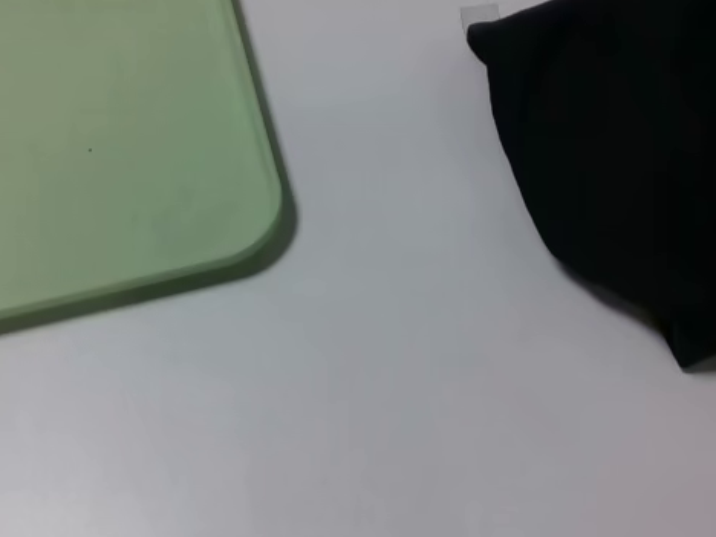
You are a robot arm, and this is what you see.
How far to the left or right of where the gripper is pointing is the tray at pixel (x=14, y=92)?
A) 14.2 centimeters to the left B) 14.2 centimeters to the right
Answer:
A) 14.2 centimeters to the left
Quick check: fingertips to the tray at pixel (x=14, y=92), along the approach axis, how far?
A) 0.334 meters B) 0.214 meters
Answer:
A) 0.334 meters
